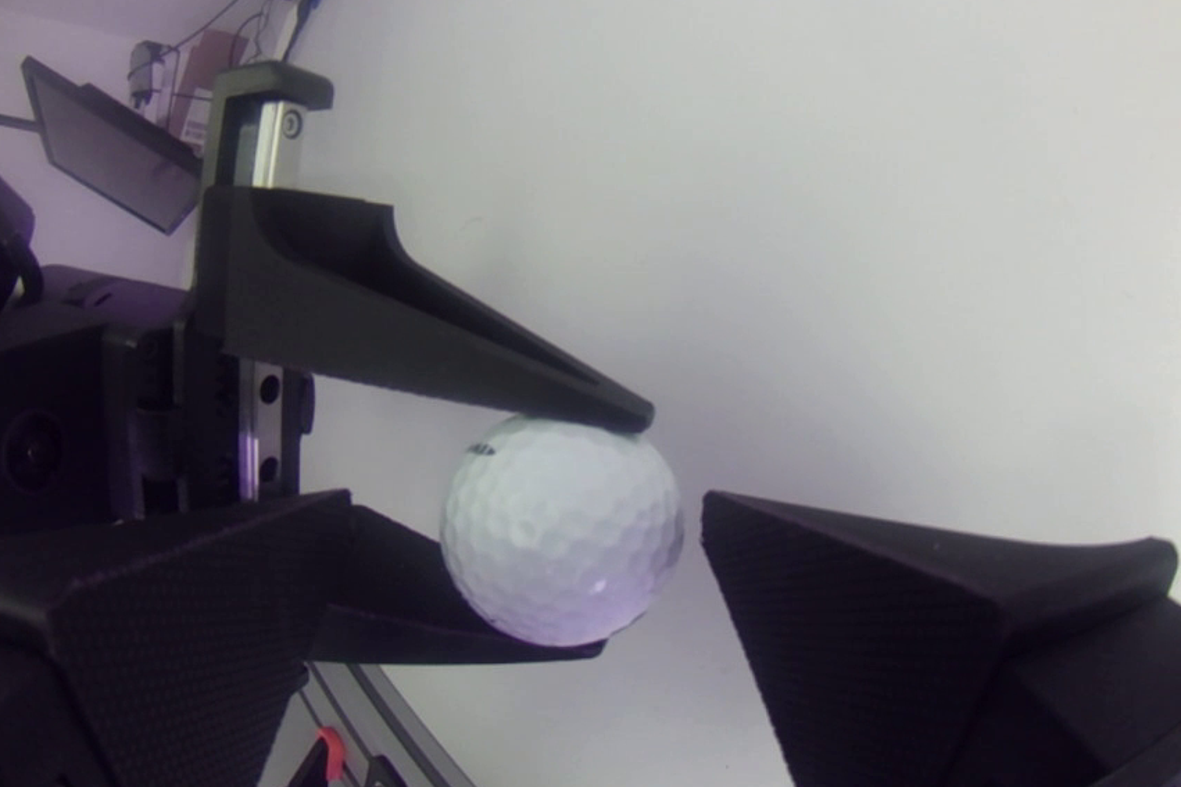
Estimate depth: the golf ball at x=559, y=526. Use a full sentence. In camera coordinates, the golf ball at x=559, y=526 has a depth of 95 millimeters.
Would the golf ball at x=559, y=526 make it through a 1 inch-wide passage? nope
